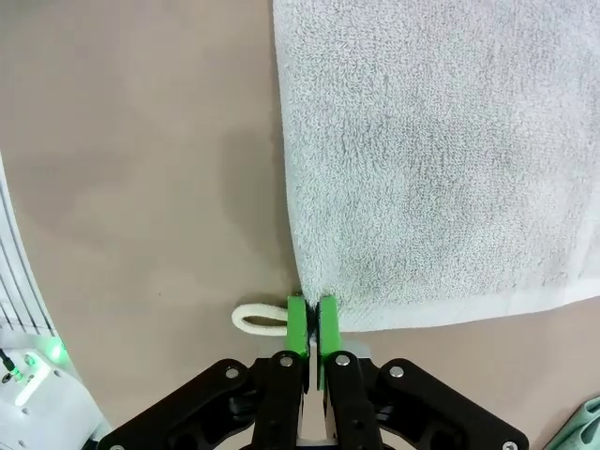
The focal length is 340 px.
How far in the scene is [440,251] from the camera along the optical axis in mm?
152

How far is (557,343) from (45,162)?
33.1cm

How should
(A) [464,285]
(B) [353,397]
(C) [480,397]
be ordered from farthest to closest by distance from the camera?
(C) [480,397] > (A) [464,285] > (B) [353,397]

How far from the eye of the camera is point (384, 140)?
0.432ft

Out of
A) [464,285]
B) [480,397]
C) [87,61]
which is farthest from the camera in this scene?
[480,397]

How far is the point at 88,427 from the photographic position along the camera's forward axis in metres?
0.344

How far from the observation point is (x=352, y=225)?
0.145 meters

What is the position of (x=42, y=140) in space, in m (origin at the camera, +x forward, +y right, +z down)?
(0.124, -0.122, -0.043)

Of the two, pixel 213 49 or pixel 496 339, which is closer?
pixel 213 49

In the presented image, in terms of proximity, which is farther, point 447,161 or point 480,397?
point 480,397

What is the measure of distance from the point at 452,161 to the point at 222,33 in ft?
0.354

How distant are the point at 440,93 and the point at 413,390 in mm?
111

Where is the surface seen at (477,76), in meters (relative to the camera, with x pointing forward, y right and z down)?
(0.121, 0.075, -0.065)

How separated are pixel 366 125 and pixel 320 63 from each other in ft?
0.100

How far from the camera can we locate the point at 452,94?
12.4 cm

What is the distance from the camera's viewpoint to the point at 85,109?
12.1 cm

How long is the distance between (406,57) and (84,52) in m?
0.135

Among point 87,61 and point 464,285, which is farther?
point 464,285

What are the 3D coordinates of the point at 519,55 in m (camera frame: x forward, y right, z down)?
(0.116, 0.098, -0.078)

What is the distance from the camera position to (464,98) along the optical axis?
0.125 meters

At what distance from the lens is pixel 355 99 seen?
0.125 metres

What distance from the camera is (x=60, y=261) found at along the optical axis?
14.8 cm

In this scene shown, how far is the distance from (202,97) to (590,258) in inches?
9.14
